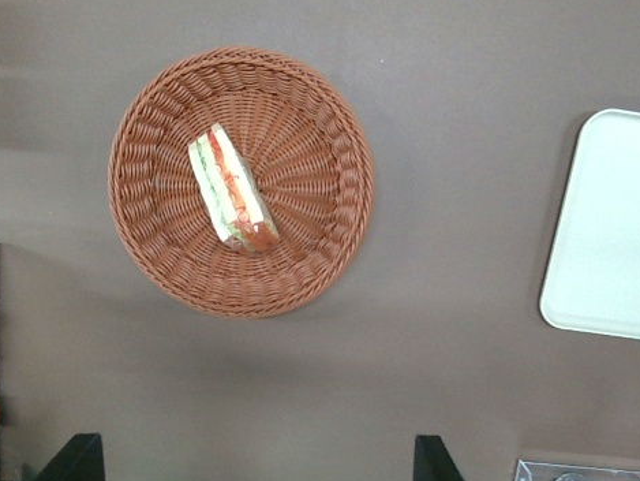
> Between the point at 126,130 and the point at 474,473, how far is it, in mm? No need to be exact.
612 mm
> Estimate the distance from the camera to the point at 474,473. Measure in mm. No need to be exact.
696 mm
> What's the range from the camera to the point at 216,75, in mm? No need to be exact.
583 mm
